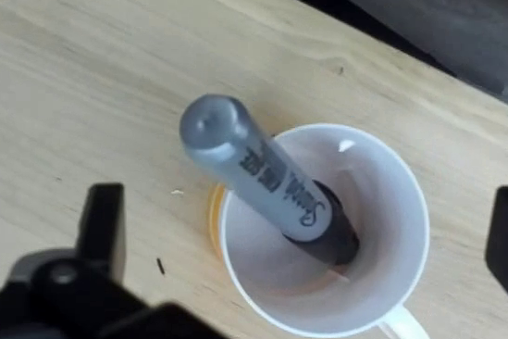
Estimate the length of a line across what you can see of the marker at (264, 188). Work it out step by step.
Physical size ~ 1.9 cm
Edges: (249, 205), (292, 160)
Size in pixels = sqrt((292 - 249)**2 + (205 - 160)**2) = 62 px
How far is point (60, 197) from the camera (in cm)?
30.8
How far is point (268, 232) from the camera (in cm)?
31.0
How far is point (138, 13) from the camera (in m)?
0.316
